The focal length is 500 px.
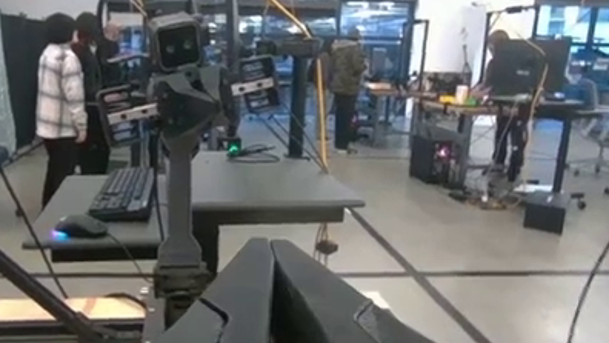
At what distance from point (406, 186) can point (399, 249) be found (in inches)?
66.96

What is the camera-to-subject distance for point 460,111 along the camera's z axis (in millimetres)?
4841

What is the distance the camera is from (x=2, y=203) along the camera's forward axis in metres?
3.689

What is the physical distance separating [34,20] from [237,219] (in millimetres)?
4820

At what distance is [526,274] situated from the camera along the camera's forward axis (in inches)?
131.65

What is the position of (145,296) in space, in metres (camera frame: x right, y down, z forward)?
(-0.306, 0.240, 0.921)

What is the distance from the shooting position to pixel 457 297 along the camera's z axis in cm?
295.1

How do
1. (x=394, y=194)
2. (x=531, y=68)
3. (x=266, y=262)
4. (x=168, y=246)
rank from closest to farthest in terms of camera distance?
(x=266, y=262) < (x=168, y=246) < (x=531, y=68) < (x=394, y=194)

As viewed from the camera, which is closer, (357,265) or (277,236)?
(357,265)

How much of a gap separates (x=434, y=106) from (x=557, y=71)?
111.9 centimetres

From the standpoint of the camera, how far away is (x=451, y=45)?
5608 mm

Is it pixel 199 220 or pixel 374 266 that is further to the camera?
pixel 374 266

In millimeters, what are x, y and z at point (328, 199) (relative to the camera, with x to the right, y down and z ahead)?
(51, 65, 1188)

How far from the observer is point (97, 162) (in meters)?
3.304

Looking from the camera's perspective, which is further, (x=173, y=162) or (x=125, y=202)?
(x=125, y=202)

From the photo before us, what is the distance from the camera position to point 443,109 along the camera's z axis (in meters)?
5.050

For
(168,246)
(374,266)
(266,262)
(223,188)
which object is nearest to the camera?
(266,262)

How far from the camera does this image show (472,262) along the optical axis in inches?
136.27

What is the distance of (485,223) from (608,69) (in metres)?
2.420

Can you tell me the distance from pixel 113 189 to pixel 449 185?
4.318 meters

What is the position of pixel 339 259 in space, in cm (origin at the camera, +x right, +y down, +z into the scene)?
(21.4, 57.5, 332.7)

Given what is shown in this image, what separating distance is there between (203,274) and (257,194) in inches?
17.40

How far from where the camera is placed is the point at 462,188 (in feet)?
16.430
